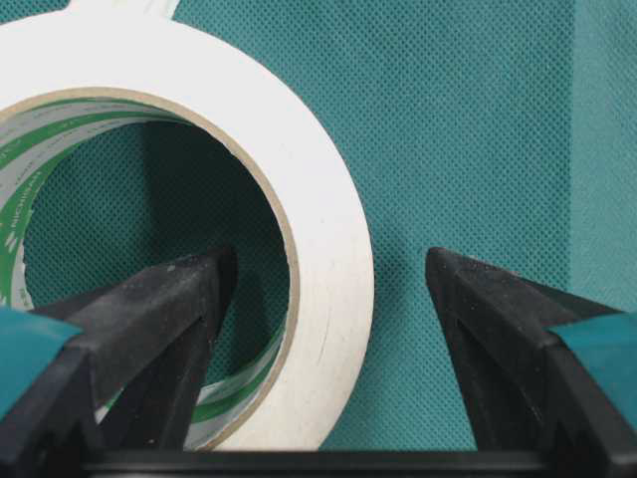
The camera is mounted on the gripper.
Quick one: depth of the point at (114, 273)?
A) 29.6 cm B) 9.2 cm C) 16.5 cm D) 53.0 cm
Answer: C
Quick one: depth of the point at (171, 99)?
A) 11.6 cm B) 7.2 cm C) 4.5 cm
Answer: A
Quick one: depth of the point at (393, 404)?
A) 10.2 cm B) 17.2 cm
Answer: B
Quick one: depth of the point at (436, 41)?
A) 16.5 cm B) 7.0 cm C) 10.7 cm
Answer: A
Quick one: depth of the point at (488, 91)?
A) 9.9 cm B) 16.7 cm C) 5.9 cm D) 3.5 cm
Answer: B
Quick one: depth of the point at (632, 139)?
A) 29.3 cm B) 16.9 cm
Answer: B
